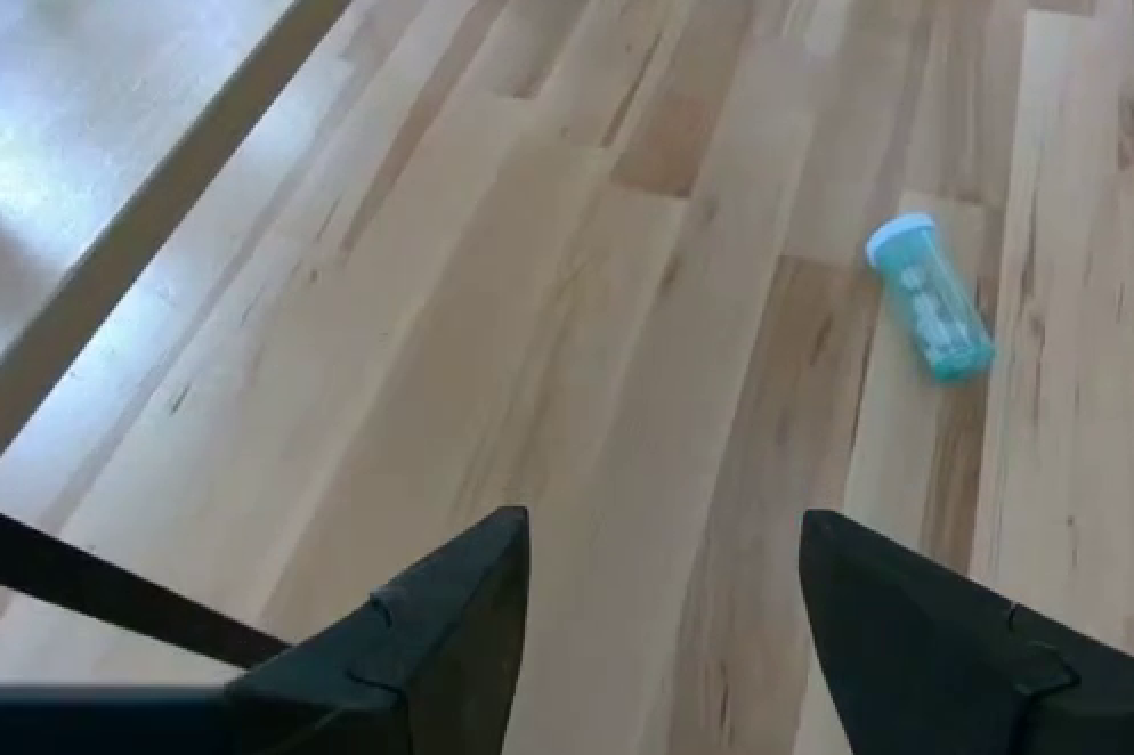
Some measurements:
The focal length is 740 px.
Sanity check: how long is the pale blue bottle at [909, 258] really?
6.5cm

